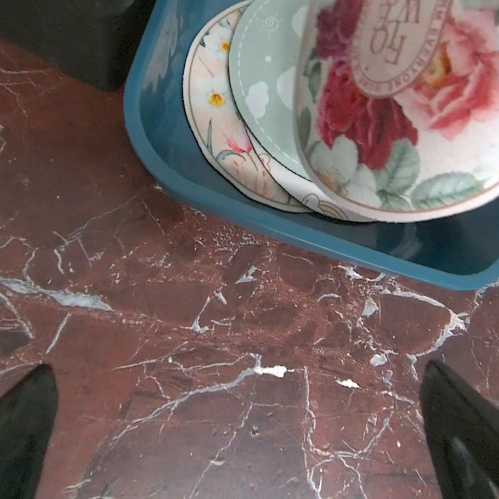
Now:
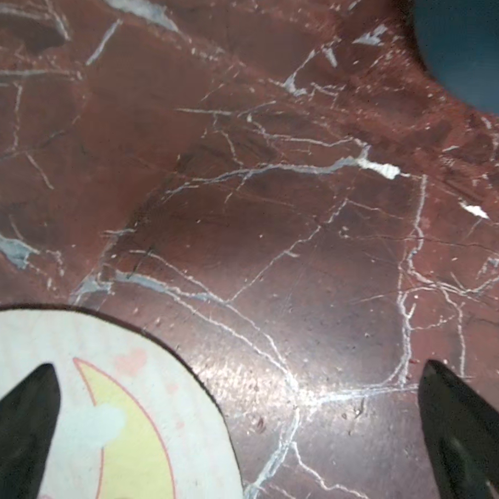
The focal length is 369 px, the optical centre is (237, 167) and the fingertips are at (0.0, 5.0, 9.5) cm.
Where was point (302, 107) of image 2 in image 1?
[207, 340]
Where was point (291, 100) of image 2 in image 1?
[199, 337]
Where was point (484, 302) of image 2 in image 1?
[374, 459]
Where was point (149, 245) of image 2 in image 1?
[103, 489]
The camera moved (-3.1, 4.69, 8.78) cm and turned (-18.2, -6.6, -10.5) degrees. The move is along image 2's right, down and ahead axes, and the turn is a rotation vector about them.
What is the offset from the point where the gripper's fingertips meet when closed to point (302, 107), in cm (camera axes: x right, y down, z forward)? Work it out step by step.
In image 1: (207, 340)
Lens distortion: small, but non-square pixels can throw off triangulation
Estimated depth ≈ 16.3 cm
Right of the camera ≈ 2.9 cm
Down from the camera ≈ -2.5 cm
From the fingertips = (right, down, depth) − fingertips = (2.9, -2.5, 16.3) − (0.0, 5.0, 9.5) = (2.9, -7.5, 6.8) cm
Between the fingers? no
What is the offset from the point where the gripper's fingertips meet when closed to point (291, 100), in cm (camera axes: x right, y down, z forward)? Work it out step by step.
In image 1: (199, 337)
Lens distortion: small, but non-square pixels can throw off triangulation
Estimated depth ≈ 16.2 cm
Right of the camera = (x − centre x) × depth ÷ focal length = (291 − 237) × 16.2 ÷ 369 = 2.4 cm
Down from the camera = (y − centre y) × depth ÷ focal length = (100 − 167) × 16.2 ÷ 369 = -2.9 cm
From the fingertips = (right, down, depth) − fingertips = (2.4, -2.9, 16.2) − (0.0, 5.0, 9.5) = (2.4, -7.9, 6.7) cm
Between the fingers? no
